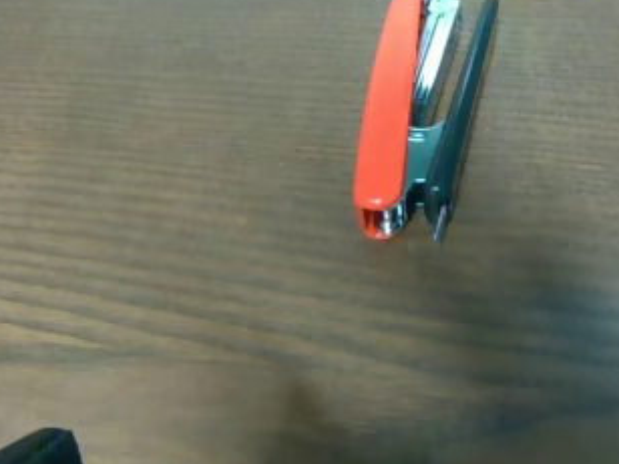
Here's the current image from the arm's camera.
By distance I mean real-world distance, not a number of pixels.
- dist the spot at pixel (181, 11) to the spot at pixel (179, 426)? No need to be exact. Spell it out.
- One hundred seventy-nine millimetres
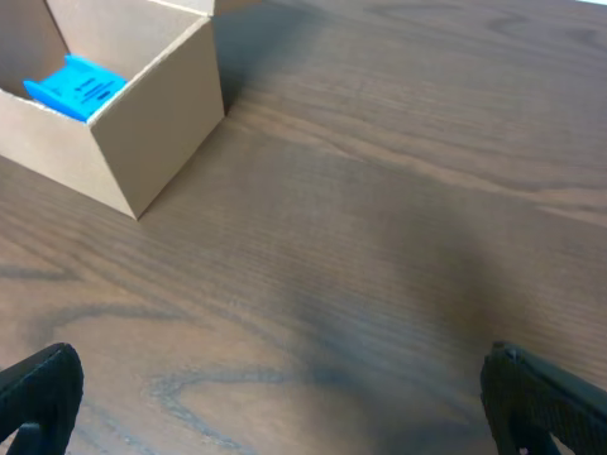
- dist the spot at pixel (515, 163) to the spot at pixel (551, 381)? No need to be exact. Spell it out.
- Three hundred twenty-eight millimetres
